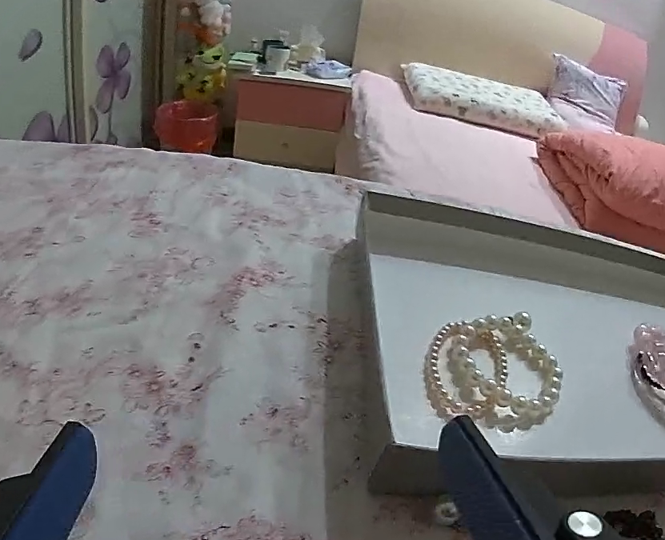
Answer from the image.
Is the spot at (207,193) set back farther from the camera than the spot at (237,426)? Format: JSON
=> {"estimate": true}
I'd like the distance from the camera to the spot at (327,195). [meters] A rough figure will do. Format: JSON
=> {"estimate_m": 0.40}
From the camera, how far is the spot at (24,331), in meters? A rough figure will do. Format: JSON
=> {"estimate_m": 0.22}
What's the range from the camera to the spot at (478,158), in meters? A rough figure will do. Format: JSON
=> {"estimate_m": 1.49}
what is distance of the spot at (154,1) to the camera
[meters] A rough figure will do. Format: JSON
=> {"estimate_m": 1.82}
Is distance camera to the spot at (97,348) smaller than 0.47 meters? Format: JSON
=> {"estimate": true}
